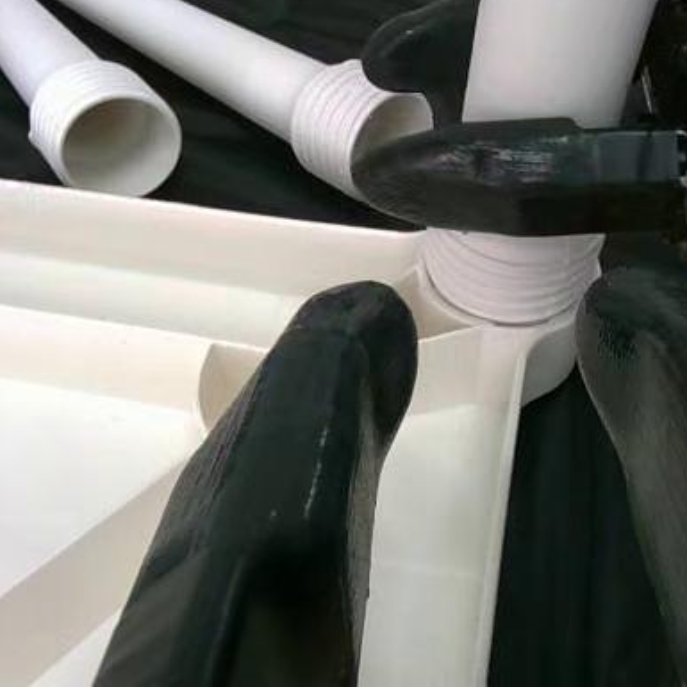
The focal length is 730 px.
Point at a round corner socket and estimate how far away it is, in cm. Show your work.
Position in the image: (107, 134)
Edge pixels: (49, 77), (157, 186)
Apparent span = √((157 - 49)² + (186 - 77)²) = 153 px
Actual span ≈ 6.6 cm
Distance = focal length × actual span / apparent span = 730 × 6.6 / 153 = 31.5 cm
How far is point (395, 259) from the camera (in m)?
0.23
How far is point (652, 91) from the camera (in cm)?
16.5
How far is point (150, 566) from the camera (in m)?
0.06
